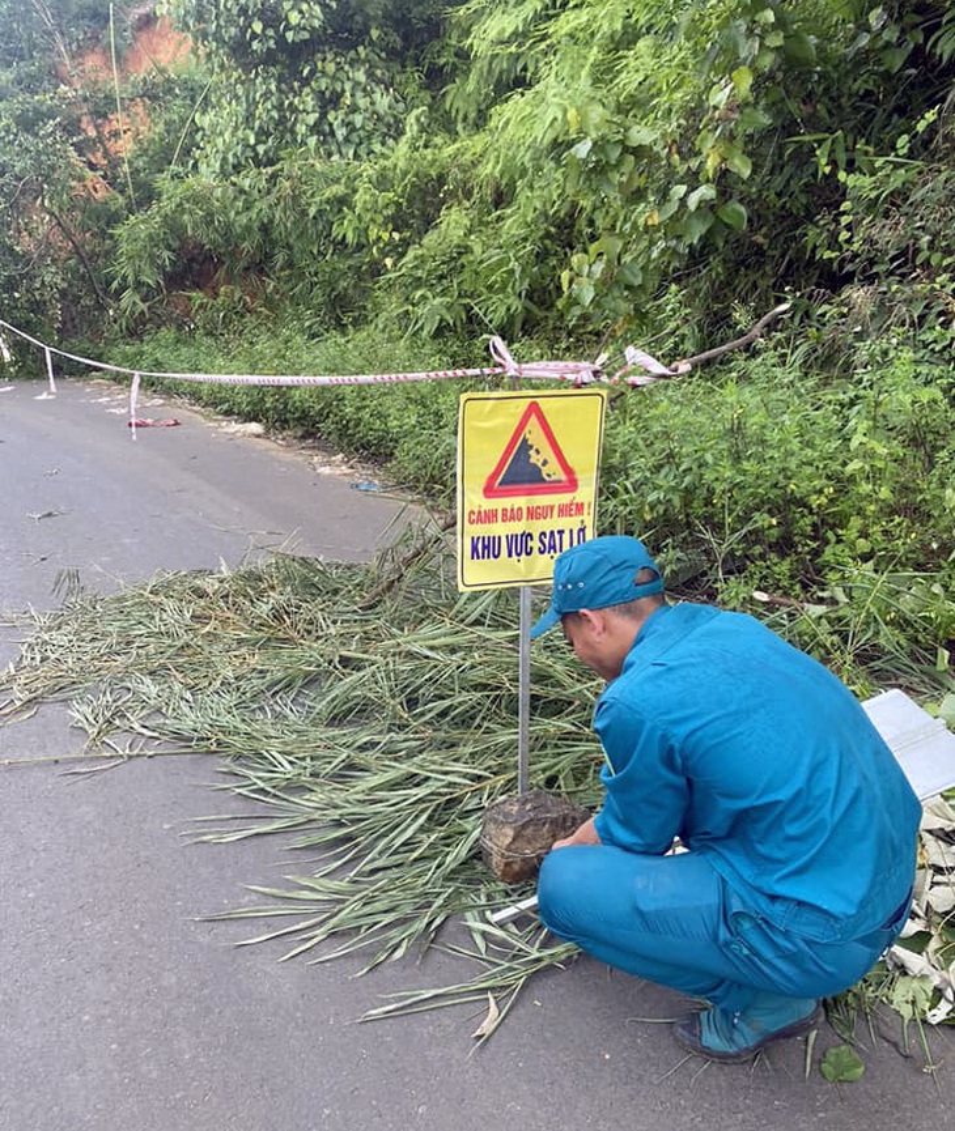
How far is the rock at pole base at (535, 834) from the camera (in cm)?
271.7
